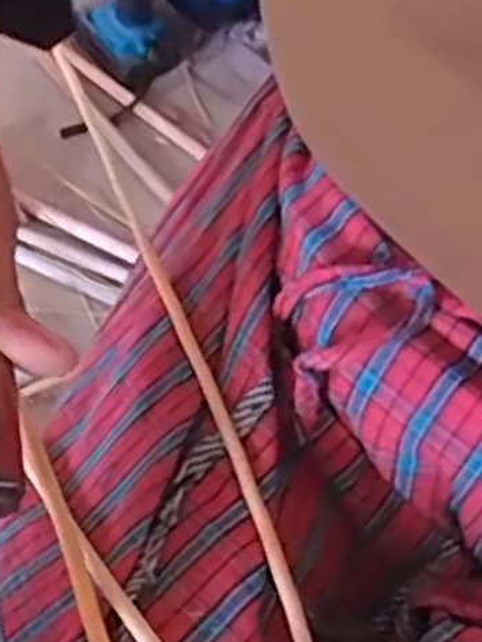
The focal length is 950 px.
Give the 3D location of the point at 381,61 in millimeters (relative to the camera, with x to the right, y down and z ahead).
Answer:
(36, -66, 265)

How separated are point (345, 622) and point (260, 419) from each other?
0.340 ft

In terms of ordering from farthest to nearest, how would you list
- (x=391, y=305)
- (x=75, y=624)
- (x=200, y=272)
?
1. (x=200, y=272)
2. (x=391, y=305)
3. (x=75, y=624)

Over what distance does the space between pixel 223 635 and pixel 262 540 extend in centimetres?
4.0

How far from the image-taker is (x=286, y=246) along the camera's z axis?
0.395 meters

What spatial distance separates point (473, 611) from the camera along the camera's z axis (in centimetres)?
35.2

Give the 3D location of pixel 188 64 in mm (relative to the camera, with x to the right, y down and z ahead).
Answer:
(-59, -275, 1101)

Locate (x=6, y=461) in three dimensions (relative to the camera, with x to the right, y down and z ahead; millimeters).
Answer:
(-76, 45, 303)

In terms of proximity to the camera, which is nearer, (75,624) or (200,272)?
(75,624)

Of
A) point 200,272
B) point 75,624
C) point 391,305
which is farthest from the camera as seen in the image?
point 200,272

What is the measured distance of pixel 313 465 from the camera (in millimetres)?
385

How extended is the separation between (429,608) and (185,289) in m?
0.166

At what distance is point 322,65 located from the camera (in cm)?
28.4

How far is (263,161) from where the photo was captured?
430 mm

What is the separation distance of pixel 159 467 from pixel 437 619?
118 mm

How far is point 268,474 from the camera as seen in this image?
1.186 feet

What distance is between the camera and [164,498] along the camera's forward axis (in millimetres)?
349

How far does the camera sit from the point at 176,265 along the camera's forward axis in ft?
1.394

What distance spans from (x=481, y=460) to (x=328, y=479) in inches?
2.66

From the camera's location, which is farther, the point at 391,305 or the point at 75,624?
the point at 391,305

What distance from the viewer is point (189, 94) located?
1091mm

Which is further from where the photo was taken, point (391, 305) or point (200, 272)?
point (200, 272)

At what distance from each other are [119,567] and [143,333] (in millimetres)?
115
